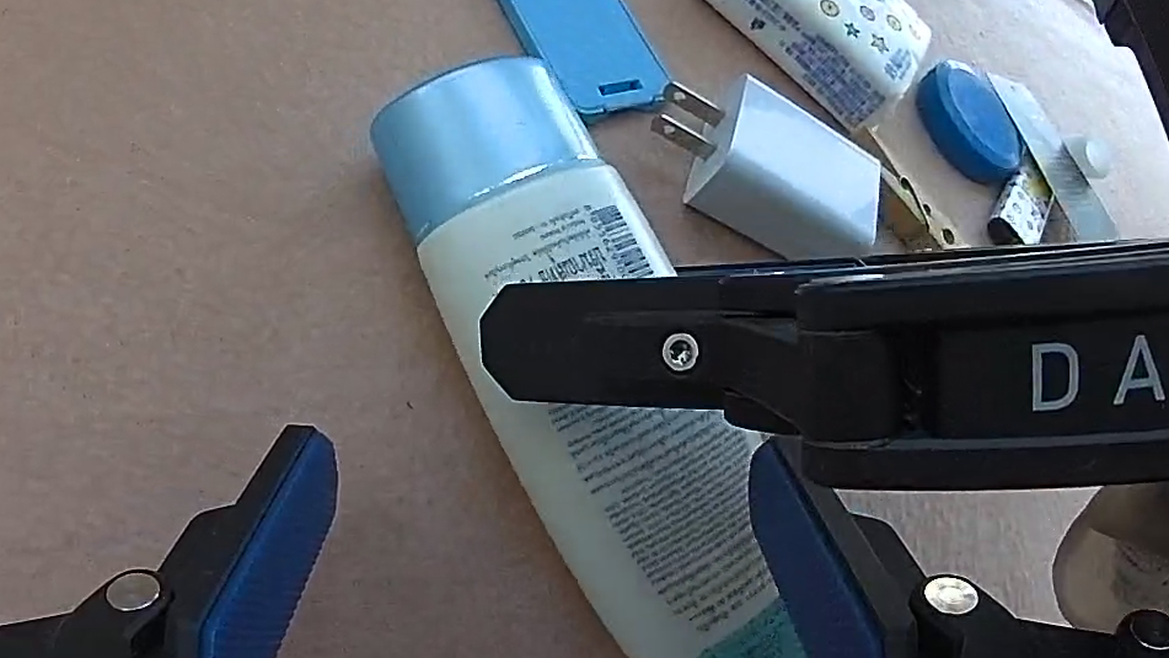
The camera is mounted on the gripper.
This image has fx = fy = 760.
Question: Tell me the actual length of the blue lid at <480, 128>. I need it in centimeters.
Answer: Approx. 4.0 centimetres

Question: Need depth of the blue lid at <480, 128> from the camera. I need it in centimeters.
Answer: Approx. 14.3 centimetres

